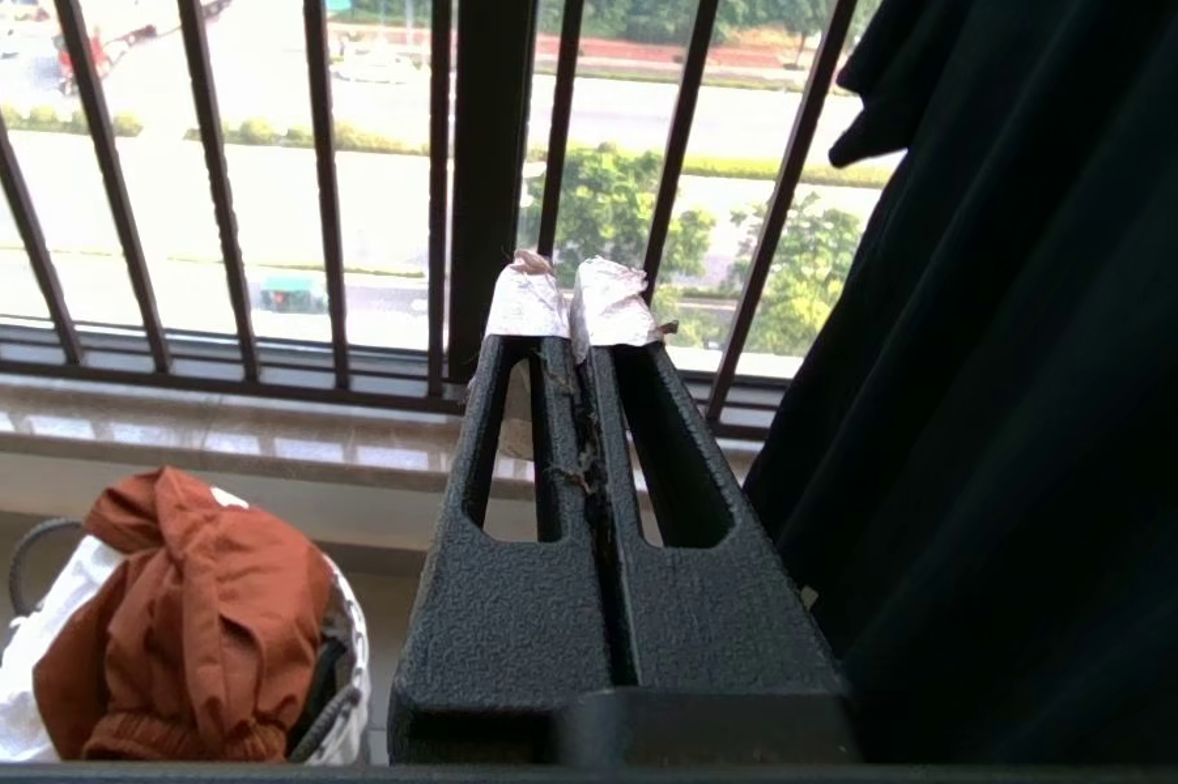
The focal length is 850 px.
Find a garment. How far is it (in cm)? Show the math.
Location: (179, 661)
Edge pixels: (87, 602), (310, 679)
Size in the image = sqrt((310 - 87)^2 + (679 - 602)^2) = 236 px
True size: about 20.4 cm
Depth = focal length * true size / size in the image = 850 * 20.4 / 236 = 73.5 cm
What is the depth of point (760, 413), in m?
1.001
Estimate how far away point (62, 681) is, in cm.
71.8
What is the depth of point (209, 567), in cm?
71.9
